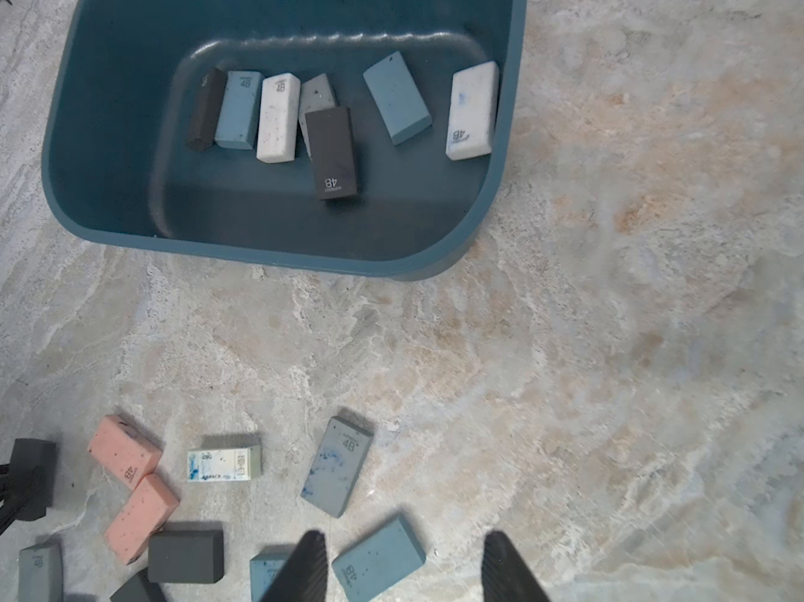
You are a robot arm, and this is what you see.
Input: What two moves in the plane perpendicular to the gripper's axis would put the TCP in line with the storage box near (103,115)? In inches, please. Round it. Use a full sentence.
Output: The sideways and vertical offset from the gripper's axis to the storage box near (103,115) is 7 inches to the left and 3 inches up.
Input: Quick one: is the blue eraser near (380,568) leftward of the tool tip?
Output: Yes.
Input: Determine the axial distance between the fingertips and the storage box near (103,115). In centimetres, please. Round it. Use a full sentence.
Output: Along the gripper's pointing direction, the storage box near (103,115) lies ahead of the fingertips by 20 centimetres.
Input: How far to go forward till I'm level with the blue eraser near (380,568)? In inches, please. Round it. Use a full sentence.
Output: Along the gripper's pointing direction, the blue eraser near (380,568) lies ahead of the fingertips by 3 inches.
